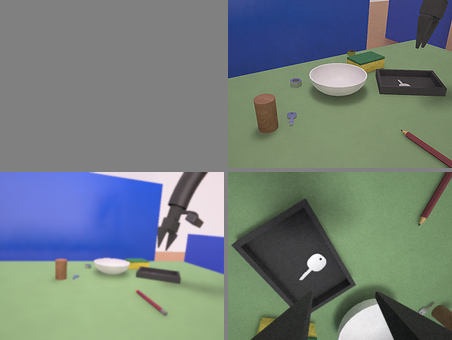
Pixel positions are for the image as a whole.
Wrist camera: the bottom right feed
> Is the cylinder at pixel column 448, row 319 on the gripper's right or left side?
right
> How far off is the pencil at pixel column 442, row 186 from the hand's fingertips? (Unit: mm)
around 229 mm
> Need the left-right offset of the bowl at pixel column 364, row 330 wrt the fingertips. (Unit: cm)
right: 6.6 cm
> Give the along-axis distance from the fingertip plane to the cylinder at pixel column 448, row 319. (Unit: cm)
around 15.3 cm
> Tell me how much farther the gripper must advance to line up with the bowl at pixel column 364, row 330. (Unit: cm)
around 14.3 cm
